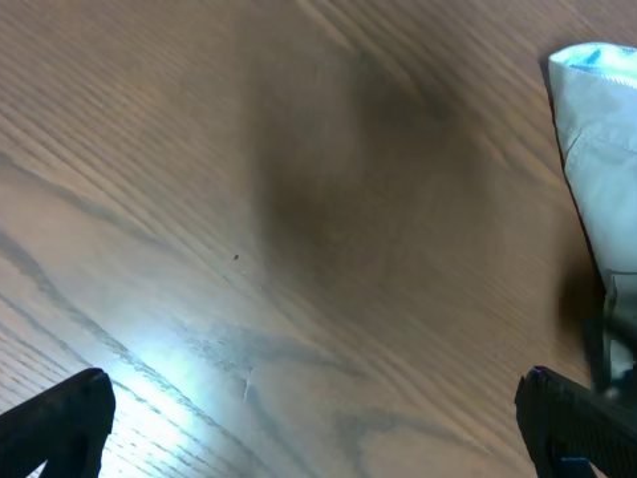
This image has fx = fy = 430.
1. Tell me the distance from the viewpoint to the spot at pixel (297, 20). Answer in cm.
29.6
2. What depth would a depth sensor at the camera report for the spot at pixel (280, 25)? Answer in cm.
29.4
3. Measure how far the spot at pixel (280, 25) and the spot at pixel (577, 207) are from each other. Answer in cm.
25.2
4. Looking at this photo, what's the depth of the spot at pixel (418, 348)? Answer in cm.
29.2
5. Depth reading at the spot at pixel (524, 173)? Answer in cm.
31.3
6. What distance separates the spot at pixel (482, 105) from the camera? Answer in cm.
31.2
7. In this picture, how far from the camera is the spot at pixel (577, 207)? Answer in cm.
31.8
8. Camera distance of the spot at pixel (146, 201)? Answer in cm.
27.3
